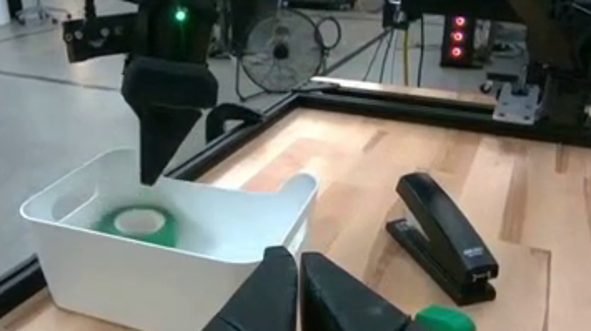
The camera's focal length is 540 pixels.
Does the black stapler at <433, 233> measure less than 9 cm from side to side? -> Yes.
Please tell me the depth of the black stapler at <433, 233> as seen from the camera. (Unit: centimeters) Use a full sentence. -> In camera coordinates, the black stapler at <433, 233> has a depth of 43.5 cm.
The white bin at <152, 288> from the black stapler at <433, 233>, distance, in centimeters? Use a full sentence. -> The estimated distance from the black stapler at <433, 233> to the white bin at <152, 288> is 22.9 cm.
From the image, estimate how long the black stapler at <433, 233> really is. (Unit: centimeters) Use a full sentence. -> The real-world length of the black stapler at <433, 233> comes to approximately 12.2 cm.
